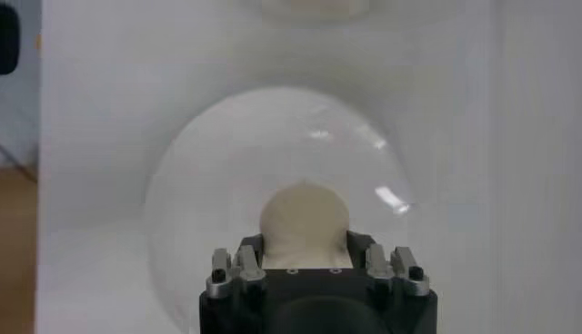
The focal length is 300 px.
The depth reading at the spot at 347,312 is 131mm.
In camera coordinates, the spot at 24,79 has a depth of 713mm.
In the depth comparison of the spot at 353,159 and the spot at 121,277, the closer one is the spot at 121,277.
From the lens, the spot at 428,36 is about 422mm away.
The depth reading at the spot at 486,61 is 448mm.
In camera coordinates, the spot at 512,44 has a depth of 456mm.
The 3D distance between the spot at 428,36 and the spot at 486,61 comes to 106mm.
